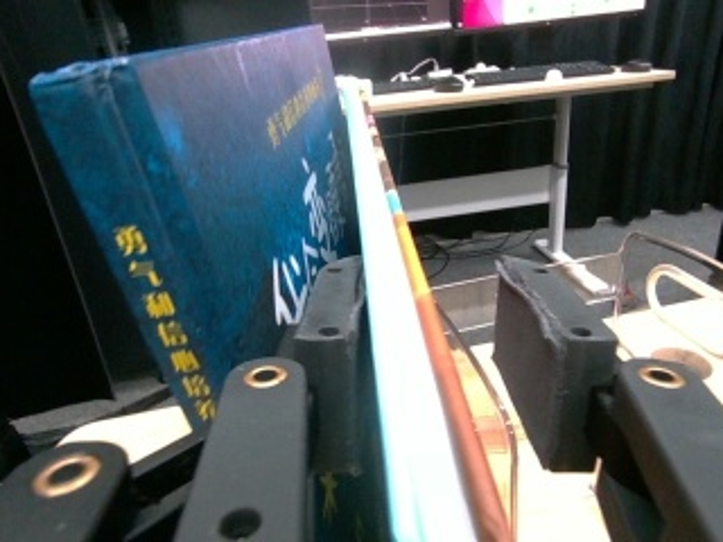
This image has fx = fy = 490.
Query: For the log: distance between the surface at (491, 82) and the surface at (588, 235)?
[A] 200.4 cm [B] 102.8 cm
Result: B
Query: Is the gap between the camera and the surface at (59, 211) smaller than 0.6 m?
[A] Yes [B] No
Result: B
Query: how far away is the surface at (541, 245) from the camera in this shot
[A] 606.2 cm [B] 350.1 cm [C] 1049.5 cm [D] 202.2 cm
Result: D
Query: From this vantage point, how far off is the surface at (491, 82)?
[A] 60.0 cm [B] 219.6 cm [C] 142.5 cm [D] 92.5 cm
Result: C
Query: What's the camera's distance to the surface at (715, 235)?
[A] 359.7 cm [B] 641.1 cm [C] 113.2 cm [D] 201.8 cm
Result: D
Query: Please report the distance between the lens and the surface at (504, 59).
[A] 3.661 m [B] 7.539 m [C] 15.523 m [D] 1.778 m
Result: D
